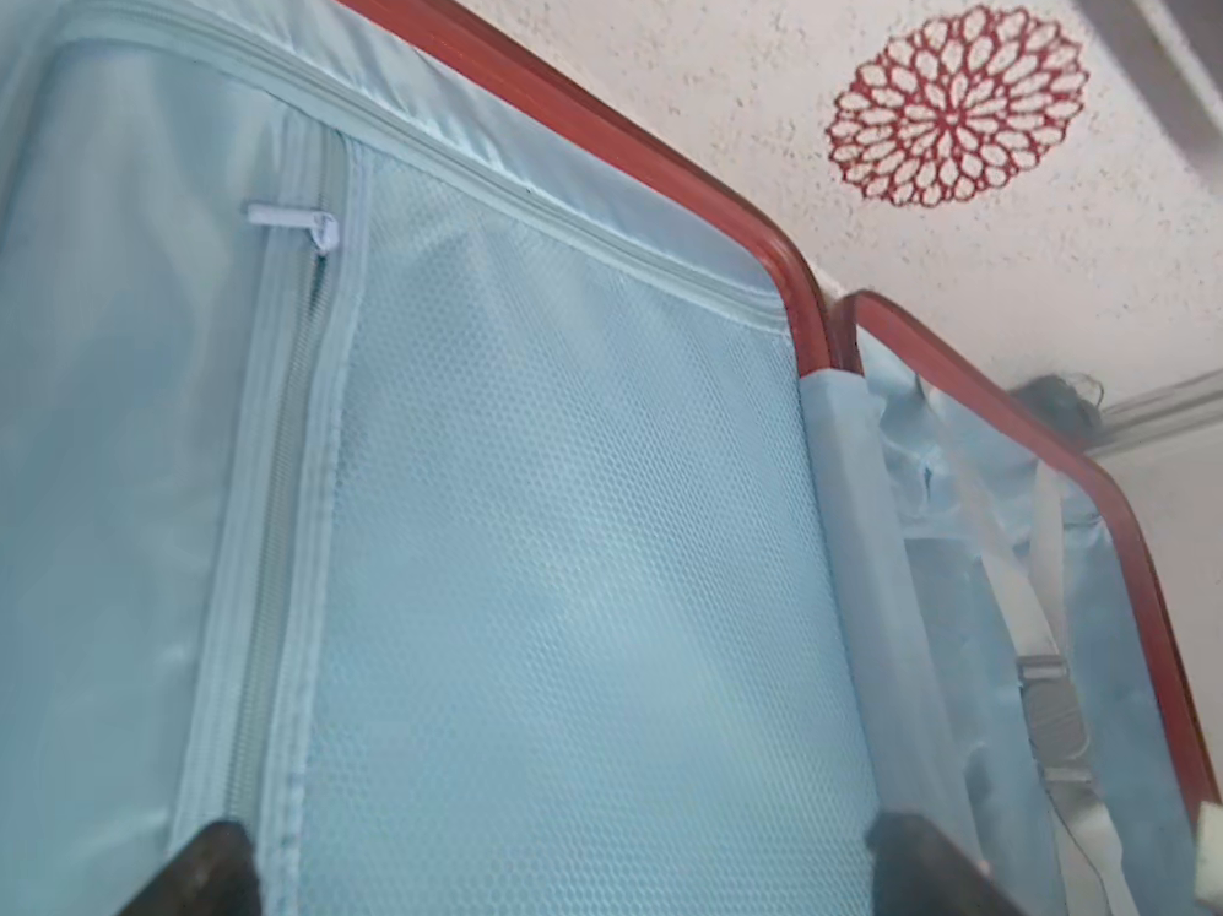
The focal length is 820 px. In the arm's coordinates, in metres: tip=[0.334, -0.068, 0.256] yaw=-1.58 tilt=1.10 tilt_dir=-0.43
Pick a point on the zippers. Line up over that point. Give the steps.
Zippers: pixel (297, 226)
Spot straight below the gripper: (240, 860)
Error right in the image ≈ -0.014 m, ignoring height (the point only appears right of the landing spot because of the viewpoint)
Error up in the image ≈ 0.150 m
Image right, in the arm's axes = (cos(yaw), sin(yaw)) = (cos(-1.58), sin(-1.58)) = (-0.009, -1.000)
Image up, in the arm's axes = (-sin(yaw), cos(yaw)) = (1.000, -0.009)
Move = error right × image right + error up × image up = -0.014 × (-0.009, -1.000) + 0.150 × (1.000, -0.009) = (0.150, 0.013) m
Target = tip + move = (0.334, -0.068) + (0.150, 0.013) = (0.484, -0.055) m
Length of the move = √(0.150² + 0.013²) = 0.151 m
Already lined up (within 0.02 m)? 0.151 ≥ 0.02, so no
